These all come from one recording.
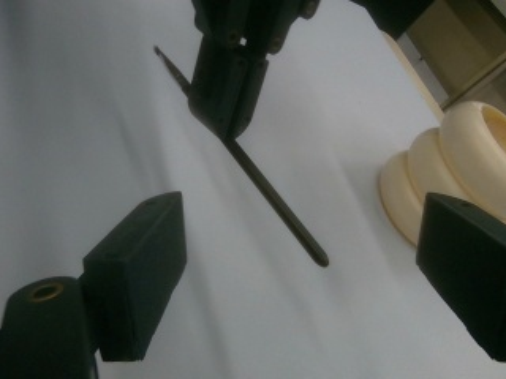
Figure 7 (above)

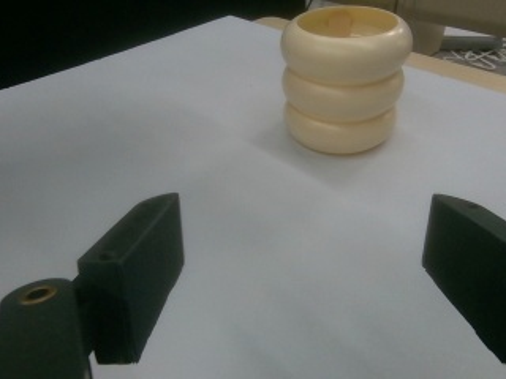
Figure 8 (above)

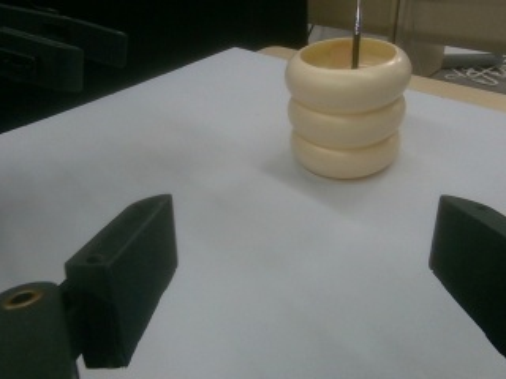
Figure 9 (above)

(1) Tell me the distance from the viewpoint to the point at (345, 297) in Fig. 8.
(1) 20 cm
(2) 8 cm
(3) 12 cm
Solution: 1
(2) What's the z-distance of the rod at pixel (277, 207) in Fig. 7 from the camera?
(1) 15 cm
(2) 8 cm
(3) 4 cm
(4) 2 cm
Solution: 1
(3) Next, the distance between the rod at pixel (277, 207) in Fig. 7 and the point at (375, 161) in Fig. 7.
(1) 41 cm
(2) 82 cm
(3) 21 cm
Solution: 3
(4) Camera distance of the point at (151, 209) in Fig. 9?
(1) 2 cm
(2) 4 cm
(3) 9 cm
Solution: 3
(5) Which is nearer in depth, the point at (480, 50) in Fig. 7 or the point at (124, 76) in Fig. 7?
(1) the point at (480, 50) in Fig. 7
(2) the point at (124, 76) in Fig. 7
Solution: 2
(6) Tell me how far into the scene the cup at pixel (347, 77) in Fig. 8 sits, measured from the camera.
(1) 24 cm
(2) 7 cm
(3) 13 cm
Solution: 1
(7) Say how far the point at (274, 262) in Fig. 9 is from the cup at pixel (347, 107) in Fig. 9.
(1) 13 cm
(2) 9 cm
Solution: 1
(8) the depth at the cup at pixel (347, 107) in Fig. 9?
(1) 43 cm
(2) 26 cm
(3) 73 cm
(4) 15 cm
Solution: 2
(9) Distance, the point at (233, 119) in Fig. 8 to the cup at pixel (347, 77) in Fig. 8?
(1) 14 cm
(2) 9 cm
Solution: 1
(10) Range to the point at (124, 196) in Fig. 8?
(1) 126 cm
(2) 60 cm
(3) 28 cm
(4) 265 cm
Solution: 3
